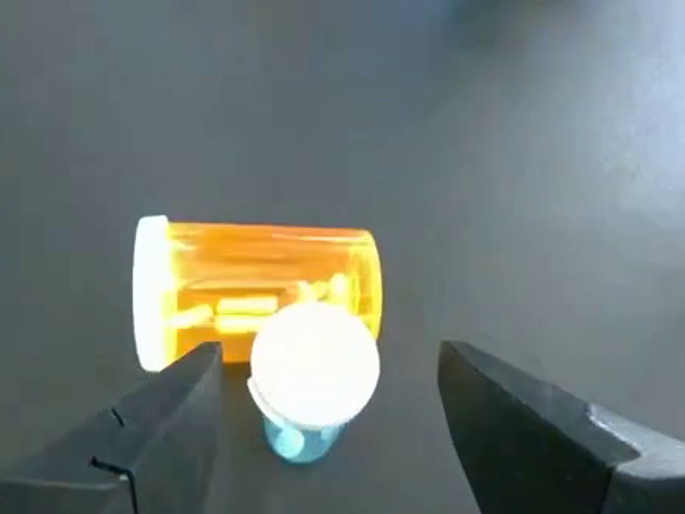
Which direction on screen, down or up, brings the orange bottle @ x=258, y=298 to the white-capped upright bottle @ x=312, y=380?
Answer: Down.
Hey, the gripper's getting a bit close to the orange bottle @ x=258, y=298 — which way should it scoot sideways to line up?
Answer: Left.
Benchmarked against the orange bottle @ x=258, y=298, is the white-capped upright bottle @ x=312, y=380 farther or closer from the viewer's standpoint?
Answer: Closer.
